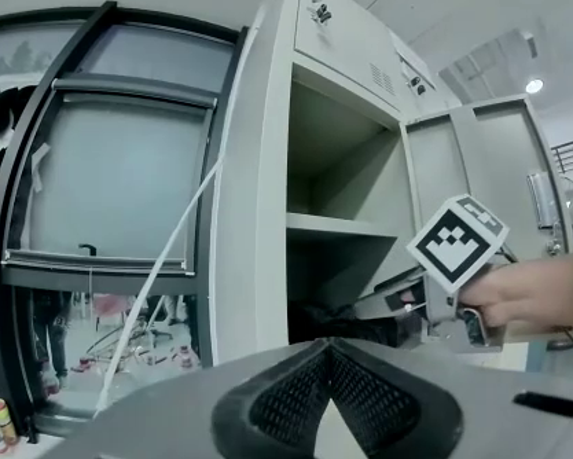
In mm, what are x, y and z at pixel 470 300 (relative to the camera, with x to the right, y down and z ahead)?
(165, 66, 138)

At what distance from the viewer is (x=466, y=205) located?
0.146 meters

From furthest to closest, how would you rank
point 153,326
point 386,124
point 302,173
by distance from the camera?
point 153,326 > point 302,173 > point 386,124

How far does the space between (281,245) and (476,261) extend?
17.5cm

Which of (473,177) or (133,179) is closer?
(473,177)

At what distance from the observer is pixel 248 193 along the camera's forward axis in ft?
0.790

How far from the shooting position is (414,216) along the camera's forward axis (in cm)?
31.8

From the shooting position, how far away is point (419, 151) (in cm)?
33.1

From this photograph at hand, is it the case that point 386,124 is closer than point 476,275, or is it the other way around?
point 476,275

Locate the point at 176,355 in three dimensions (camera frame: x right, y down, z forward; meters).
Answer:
(-0.766, 0.834, 1.232)

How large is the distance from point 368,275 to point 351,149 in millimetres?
319

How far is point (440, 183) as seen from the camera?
0.298 meters

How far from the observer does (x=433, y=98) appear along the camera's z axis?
482 mm

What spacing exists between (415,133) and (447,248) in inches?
11.97

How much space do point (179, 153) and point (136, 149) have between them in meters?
0.197

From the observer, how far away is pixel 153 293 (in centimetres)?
73.8

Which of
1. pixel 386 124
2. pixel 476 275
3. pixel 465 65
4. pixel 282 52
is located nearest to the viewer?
pixel 476 275

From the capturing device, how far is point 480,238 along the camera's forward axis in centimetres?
12.5

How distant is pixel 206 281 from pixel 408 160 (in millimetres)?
800

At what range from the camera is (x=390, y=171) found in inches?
15.37

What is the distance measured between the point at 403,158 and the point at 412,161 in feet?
0.084

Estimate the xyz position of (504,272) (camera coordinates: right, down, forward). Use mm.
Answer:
(188, 39, 119)

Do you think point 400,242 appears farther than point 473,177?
Yes
